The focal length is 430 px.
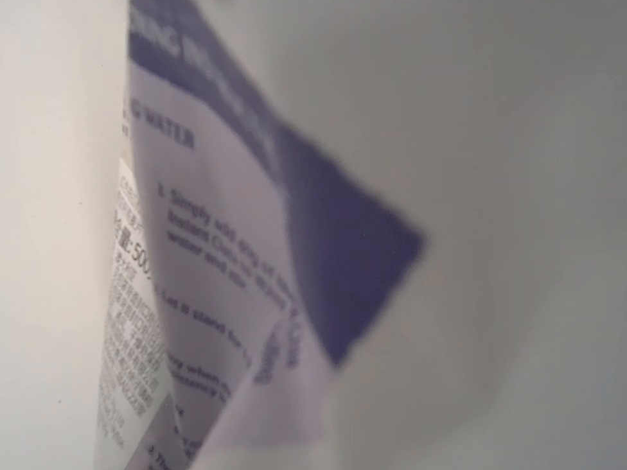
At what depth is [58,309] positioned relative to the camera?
7.14 inches

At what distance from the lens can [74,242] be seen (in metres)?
0.18

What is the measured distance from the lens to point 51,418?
194 millimetres

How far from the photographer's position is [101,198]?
18.2 centimetres

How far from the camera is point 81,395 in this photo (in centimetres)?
20.3

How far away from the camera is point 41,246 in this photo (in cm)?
16.9

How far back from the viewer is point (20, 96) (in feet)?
0.49

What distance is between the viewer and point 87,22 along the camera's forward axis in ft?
0.52

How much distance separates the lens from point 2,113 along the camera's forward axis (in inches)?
5.78

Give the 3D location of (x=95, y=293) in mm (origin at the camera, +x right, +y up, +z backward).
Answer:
(-105, -26, -192)
